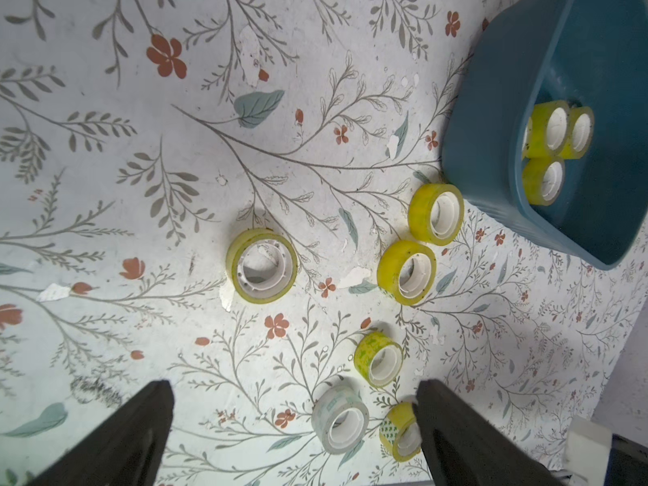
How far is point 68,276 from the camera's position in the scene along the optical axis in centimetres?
12.9

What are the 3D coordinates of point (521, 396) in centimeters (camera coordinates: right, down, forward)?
(29.1, 21.3, 43.1)

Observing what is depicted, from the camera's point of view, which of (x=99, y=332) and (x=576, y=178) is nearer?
(x=99, y=332)

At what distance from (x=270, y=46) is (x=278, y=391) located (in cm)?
22.1

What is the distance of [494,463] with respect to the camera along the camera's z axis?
2.57 inches

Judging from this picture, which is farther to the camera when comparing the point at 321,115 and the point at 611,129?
the point at 611,129

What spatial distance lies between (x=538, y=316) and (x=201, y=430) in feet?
1.45

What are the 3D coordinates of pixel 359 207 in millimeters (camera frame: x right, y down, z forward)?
(25, -26, 212)

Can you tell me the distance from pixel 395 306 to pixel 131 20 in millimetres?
259

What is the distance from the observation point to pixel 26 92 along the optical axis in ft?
0.36

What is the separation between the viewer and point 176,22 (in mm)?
130

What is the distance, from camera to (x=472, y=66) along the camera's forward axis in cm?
22.4

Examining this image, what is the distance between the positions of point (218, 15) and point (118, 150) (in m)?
0.08

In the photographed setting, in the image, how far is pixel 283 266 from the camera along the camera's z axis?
0.18m

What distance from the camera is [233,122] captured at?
15.3 centimetres

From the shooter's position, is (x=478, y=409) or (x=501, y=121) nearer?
(x=501, y=121)

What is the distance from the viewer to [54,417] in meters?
0.14

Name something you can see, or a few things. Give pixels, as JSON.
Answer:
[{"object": "pale clear roll", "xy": [339, 414]}]
